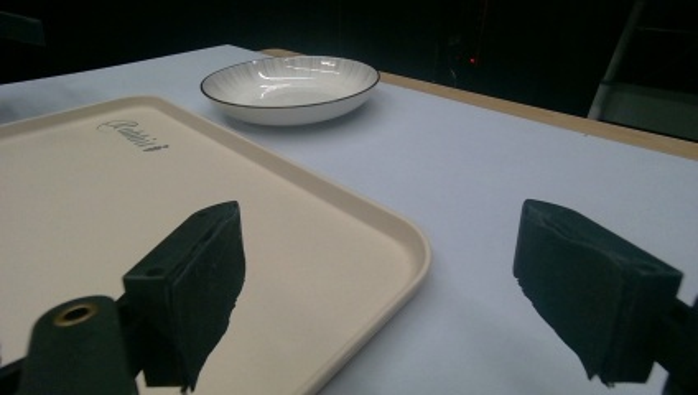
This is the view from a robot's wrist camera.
**Question:** Estimate depth: pixel (163, 326). No need to be exact. Don't use digits.
**Answer:** six centimetres

**Question:** Tell me how far into the scene pixel (414, 295) sits, measured from the camera. No need to be exact. Don't use digits.
**Answer:** seventeen centimetres

**Question:** What's the spatial distance between pixel (298, 58) and pixel (414, 295)? No need to be exact. Don't use digits.
**Answer:** thirty-six centimetres

**Question:** Give the depth of pixel (542, 142) relative to the camera. No need to be exact. Don't use digits.
**Answer:** thirty-one centimetres

